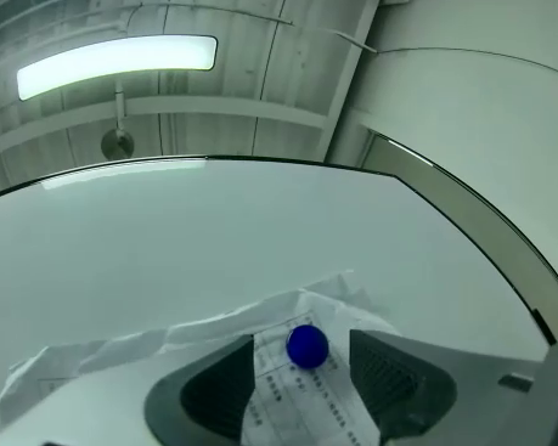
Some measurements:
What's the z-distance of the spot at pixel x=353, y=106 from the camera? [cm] 140.1 cm.
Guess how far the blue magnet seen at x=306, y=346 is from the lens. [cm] 10.1 cm.
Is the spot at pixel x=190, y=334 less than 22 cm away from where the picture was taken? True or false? True.
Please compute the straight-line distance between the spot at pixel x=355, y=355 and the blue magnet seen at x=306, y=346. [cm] 3.7 cm.
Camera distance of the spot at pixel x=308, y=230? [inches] 8.6 in.
